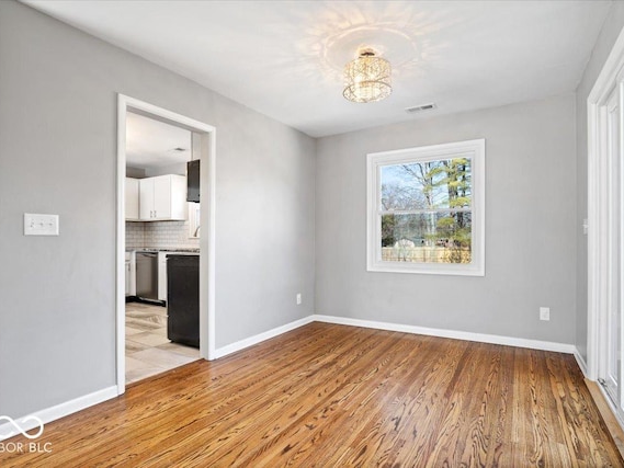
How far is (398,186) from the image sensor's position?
446 centimetres

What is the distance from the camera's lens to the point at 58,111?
229 centimetres

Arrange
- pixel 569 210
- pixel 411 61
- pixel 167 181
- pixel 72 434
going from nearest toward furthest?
pixel 72 434 < pixel 411 61 < pixel 569 210 < pixel 167 181

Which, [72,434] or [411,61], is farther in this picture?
[411,61]

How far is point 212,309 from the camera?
337 cm

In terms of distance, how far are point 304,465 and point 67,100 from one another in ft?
8.34

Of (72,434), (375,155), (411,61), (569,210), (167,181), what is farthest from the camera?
(167,181)

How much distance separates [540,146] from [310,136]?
266cm

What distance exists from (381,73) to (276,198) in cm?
201

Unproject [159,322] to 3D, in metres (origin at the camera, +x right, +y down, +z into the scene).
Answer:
(-2.03, 1.18, 4.90)

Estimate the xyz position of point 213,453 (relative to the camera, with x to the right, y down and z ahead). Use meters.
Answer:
(-0.51, 1.13, 1.89)

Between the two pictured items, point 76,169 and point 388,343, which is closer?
point 76,169

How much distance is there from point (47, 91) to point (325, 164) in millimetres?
3208

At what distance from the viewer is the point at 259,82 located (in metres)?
3.23

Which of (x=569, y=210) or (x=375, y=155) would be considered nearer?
(x=569, y=210)

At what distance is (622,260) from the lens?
229 centimetres

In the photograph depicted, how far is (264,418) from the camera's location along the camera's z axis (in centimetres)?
225

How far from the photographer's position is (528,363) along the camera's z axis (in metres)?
3.17

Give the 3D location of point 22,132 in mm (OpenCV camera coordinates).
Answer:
(-1660, -586, 2123)

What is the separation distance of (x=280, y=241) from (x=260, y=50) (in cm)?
217

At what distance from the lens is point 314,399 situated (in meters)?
2.51

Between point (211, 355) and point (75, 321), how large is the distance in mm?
1259

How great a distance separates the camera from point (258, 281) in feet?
13.0
